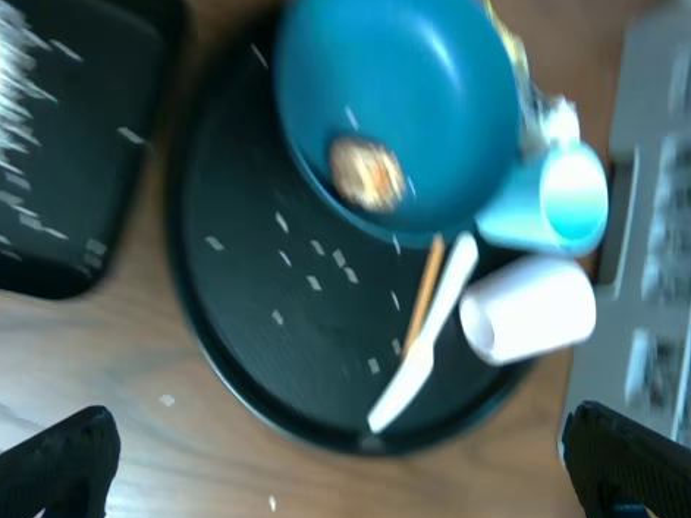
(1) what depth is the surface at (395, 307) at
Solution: It's roughly 37.7 cm from the lens.
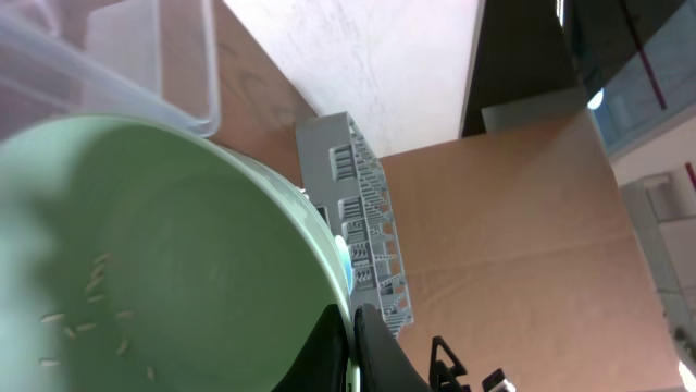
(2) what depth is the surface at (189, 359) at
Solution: It's roughly 12.5 cm from the lens.
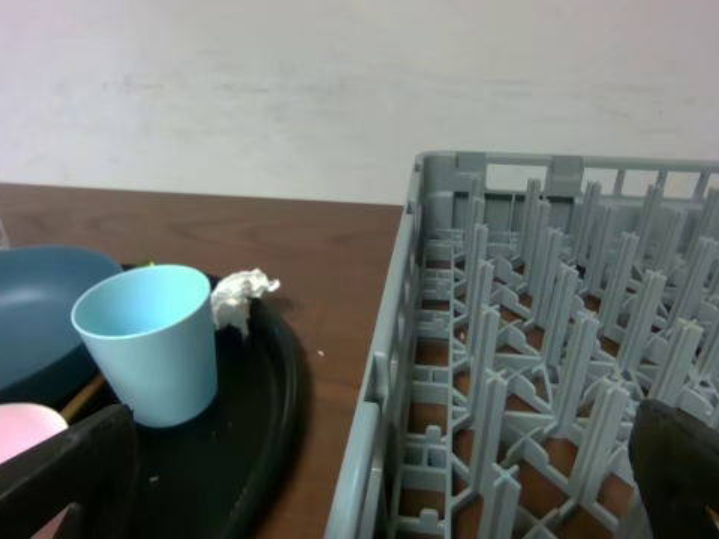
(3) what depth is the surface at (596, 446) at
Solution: It's roughly 23.0 cm from the lens.
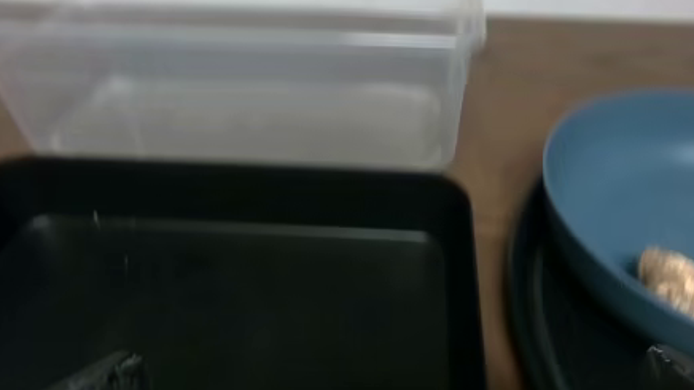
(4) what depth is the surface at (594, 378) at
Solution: It's roughly 22.2 cm from the lens.
